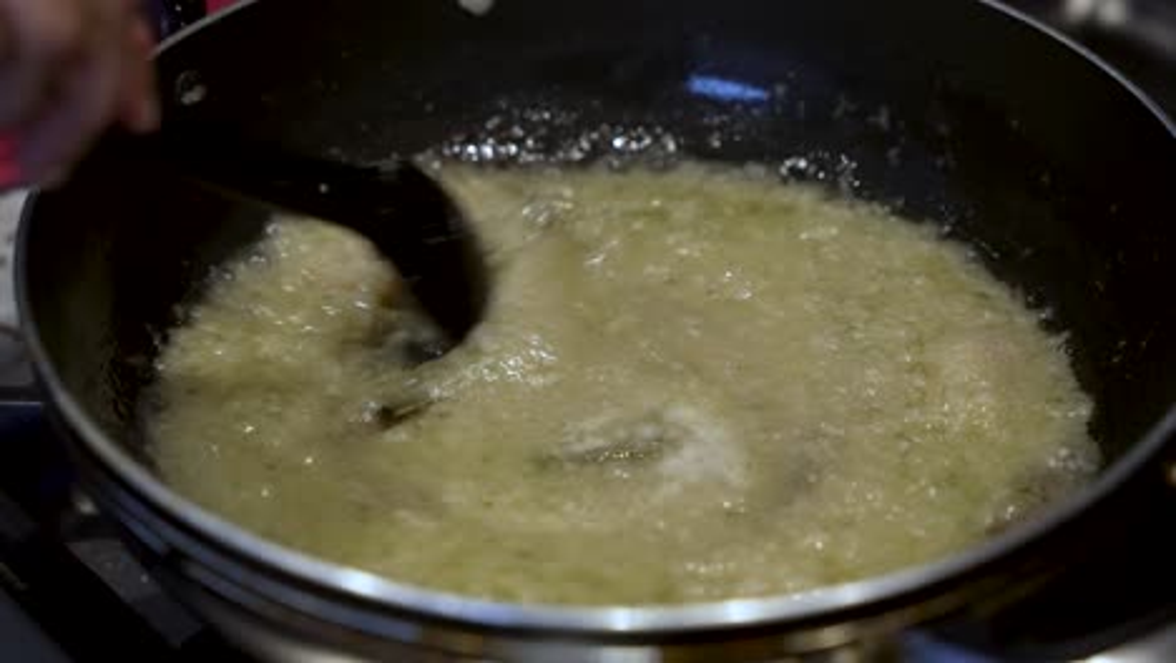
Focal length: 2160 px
Query: Estimate the camera's range to the spot at pixel (546,277). In cm, please. Reply in plain English.
Result: Maybe 60.8 cm.
Query: What depth would a depth sensor at the camera report for the cooking utensil near (348,204)? In cm, please. Reply in plain English.
Result: 56.6 cm.
Query: Say the depth of the spot at pixel (747,267). In cm, please. Reply in plain English.
Result: 61.4 cm from the camera.
